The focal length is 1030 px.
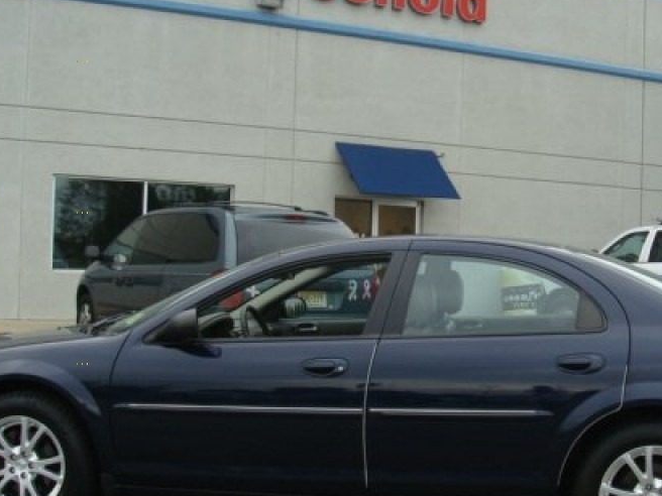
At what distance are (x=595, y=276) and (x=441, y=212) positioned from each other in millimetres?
14822

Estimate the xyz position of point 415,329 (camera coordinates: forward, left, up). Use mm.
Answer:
(4822, -395, -381)

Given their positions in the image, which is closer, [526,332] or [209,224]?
[526,332]

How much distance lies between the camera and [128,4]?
17613 millimetres

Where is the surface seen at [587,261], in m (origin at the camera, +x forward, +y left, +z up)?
(4.90, -1.23, -0.07)

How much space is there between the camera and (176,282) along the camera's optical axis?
10003mm

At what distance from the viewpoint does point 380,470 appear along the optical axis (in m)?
4.69

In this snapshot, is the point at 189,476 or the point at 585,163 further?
the point at 585,163

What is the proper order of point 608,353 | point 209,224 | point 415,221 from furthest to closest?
1. point 415,221
2. point 209,224
3. point 608,353

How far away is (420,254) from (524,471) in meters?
1.14

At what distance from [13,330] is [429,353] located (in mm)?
12142

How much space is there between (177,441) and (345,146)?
14.3m

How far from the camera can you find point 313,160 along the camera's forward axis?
18.8 meters

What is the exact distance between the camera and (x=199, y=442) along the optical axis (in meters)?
4.87

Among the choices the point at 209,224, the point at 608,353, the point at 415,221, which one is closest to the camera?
the point at 608,353

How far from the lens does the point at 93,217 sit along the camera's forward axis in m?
17.6

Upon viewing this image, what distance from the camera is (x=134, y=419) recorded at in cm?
494

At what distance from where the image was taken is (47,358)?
16.8 ft

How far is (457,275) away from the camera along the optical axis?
491cm

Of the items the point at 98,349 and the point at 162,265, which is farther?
the point at 162,265

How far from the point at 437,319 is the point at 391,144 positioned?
48.6ft

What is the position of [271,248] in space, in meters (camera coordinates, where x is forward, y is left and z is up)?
(9.32, 0.53, 0.00)

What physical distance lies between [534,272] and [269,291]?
1.29 metres
